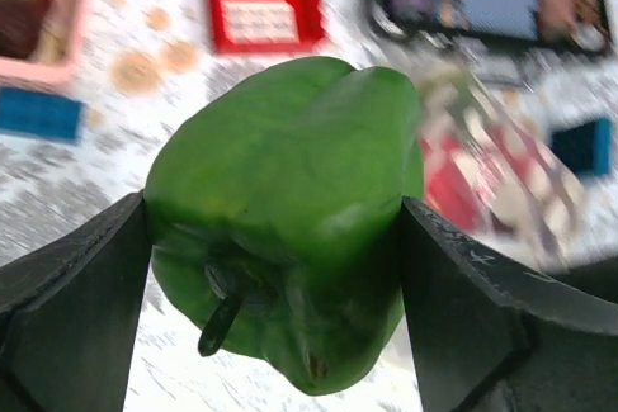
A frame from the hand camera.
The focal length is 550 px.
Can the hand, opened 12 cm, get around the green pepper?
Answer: Yep
